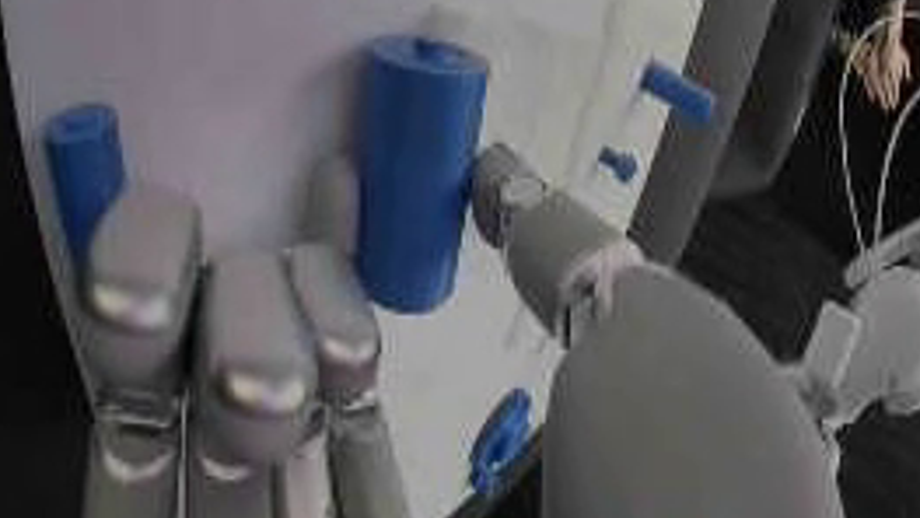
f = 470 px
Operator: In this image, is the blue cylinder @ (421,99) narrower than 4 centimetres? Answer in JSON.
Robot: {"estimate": true}
